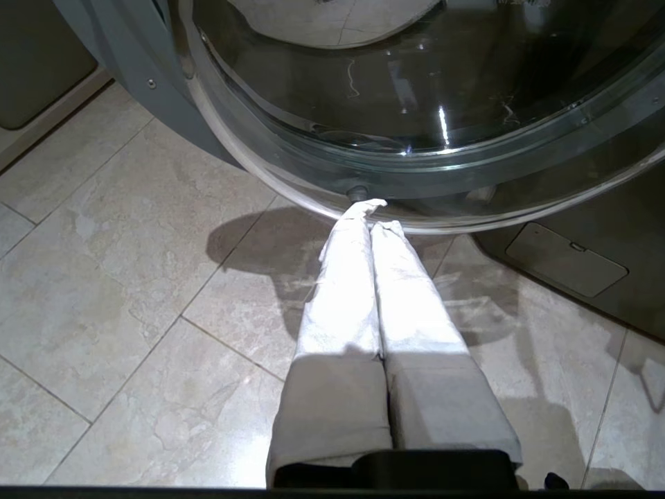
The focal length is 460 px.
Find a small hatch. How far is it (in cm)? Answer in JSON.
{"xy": [565, 260], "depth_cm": 71.5}
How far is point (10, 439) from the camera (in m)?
0.666
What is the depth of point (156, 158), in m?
0.915
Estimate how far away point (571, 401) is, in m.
0.709
